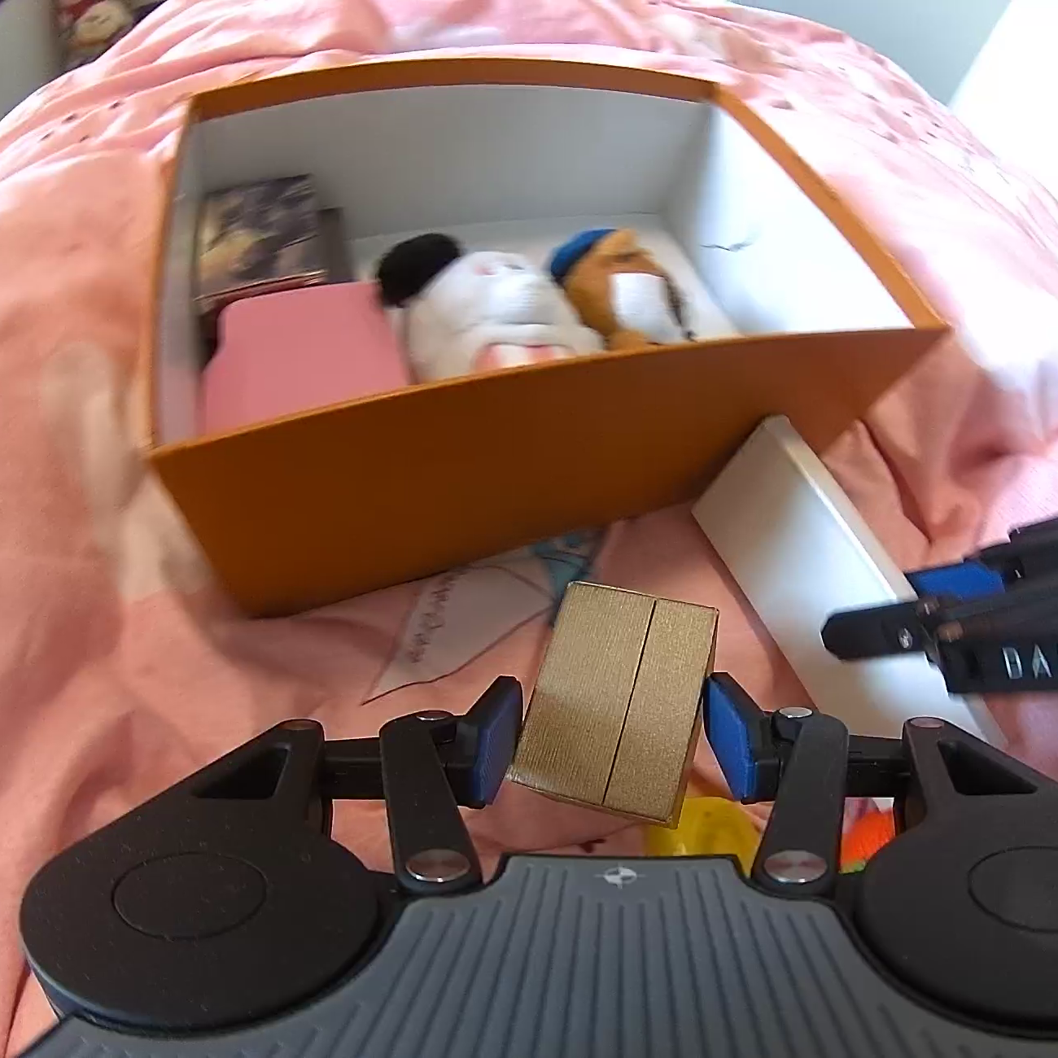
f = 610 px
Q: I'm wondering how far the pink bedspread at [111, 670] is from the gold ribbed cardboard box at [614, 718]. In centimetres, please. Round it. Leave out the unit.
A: 15
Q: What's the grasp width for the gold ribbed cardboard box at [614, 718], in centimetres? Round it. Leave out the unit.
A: 4
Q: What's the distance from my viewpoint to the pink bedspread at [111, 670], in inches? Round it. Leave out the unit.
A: 5
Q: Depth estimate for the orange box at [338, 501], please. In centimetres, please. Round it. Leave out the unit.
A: 15
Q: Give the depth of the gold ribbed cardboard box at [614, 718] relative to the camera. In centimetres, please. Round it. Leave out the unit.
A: 14
